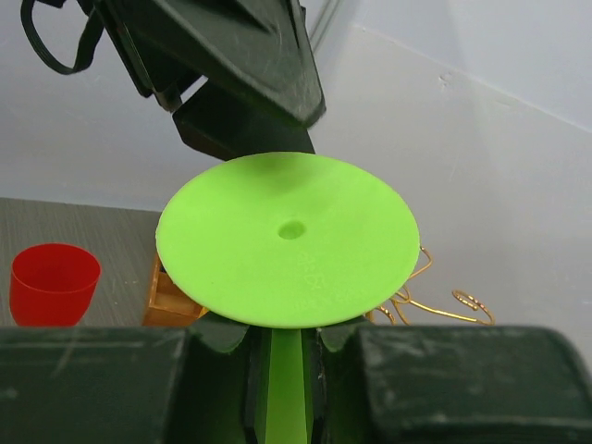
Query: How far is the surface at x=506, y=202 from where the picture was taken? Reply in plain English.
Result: I'd say 23.8 inches.
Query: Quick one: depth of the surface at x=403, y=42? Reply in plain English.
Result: Estimated at 29.6 inches.
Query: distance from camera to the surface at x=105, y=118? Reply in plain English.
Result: 29.6 inches.
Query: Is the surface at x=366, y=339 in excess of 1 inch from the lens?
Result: Yes.
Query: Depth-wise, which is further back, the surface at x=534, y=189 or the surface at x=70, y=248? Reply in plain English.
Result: The surface at x=534, y=189, by depth.
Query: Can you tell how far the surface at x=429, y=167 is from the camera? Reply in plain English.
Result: 27.5 inches.
